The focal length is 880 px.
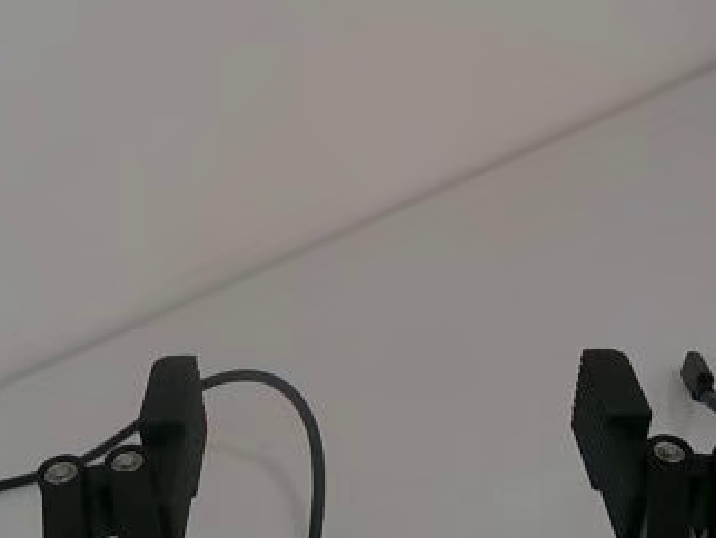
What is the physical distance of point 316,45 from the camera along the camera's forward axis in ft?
1.813

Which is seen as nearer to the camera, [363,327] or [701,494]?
[701,494]

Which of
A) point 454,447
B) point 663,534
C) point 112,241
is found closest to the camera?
point 663,534

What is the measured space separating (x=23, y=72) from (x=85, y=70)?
0.109 ft

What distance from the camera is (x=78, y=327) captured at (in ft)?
1.768

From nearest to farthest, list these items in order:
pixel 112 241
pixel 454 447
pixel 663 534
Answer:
1. pixel 663 534
2. pixel 454 447
3. pixel 112 241

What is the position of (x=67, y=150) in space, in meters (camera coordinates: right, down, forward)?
(-0.165, -0.068, 0.501)

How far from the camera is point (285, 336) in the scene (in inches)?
19.34

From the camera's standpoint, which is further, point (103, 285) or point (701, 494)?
point (103, 285)

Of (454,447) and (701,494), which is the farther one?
(454,447)

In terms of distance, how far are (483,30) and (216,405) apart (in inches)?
12.66

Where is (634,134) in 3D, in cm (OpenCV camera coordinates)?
(19.6, -9.5, 62.0)

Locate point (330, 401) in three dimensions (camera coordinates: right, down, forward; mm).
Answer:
(-14, 65, 430)

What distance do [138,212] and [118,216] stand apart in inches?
0.49

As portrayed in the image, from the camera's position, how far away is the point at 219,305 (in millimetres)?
544

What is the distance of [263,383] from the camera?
1.475ft

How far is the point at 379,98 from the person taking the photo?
1.914 feet

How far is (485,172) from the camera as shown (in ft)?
2.072

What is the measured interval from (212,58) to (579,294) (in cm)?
25.4

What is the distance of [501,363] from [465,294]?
72 millimetres

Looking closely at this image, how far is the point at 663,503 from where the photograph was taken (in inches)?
5.57

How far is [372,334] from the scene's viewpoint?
477 mm

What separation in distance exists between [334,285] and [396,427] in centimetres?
14.8
